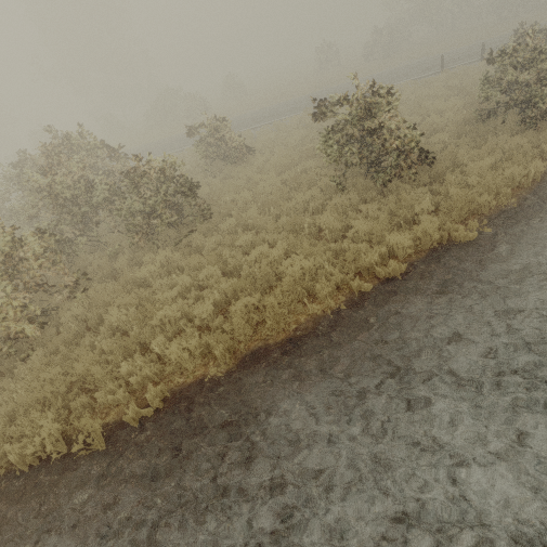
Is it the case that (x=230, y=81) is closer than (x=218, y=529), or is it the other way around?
(x=218, y=529)

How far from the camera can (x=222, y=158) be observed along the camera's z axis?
640 inches

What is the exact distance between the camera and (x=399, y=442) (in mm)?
4323

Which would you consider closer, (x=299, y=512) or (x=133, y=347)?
(x=299, y=512)

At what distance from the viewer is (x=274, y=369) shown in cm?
567

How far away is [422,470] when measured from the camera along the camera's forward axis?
4019 mm

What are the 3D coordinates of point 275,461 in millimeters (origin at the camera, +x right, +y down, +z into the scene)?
(30, 2381, 4513)

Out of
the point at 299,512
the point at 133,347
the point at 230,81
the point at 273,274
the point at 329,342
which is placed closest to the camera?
the point at 299,512

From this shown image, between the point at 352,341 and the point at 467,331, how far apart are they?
5.67 ft

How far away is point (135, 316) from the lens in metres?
7.31

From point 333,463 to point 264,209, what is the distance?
25.9ft

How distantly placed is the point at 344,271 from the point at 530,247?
344cm

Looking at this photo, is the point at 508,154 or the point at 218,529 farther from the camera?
the point at 508,154

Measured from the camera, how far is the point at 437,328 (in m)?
5.51

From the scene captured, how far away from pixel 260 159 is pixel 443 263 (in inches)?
377

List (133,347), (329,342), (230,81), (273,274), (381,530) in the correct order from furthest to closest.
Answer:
(230,81) > (273,274) > (133,347) > (329,342) > (381,530)

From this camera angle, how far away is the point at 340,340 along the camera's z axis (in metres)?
5.81

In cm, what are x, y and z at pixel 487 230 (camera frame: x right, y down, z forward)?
(443, -91, 711)

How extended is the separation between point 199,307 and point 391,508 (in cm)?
465

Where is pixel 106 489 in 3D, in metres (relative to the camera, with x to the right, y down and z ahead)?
(-2.24, 2.89, 4.80)

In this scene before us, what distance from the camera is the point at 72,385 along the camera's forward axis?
21.8ft

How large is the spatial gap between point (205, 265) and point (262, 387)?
12.2 feet
